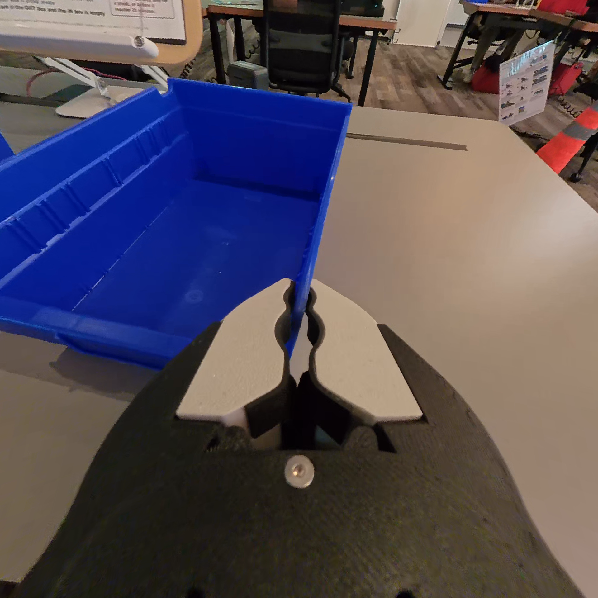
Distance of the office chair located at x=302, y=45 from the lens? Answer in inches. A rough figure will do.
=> Depth: 64 inches.
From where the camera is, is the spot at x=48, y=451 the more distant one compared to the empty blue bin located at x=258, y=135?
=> no
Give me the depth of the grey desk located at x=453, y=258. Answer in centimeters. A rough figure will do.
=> It's 29 centimeters away.
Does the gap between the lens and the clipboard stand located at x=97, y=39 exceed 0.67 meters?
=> no
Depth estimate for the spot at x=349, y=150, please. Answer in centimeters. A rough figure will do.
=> Roughly 43 centimeters.
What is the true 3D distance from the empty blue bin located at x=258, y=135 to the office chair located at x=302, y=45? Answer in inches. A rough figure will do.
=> About 77 inches, straight-line.
